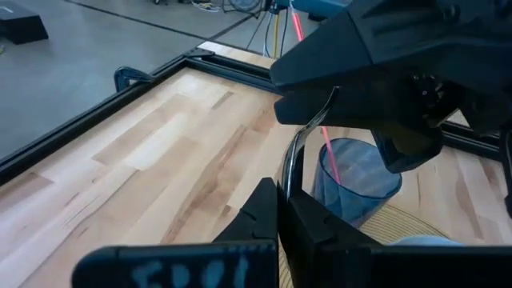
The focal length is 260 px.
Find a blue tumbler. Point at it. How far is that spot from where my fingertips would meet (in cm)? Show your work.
Where the fingertips would meet: pixel (282, 191), depth ≈ 11.0 cm
Blue tumbler: pixel (358, 178), depth ≈ 32.0 cm
Forward = object depth - fingertip depth = 32.0 - 11.0 = 21.0 cm
Right of the fingertips ≈ 11.3 cm
Down from the fingertips ≈ 2.0 cm
Distance = √(forward² + right² + down²) = √(21.0² + 11.3² + 2.0²) = 23.9 cm
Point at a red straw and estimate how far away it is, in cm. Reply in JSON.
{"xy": [334, 166], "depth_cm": 29.9}
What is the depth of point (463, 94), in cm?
12.4
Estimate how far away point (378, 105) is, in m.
0.130
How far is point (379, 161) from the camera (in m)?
0.299
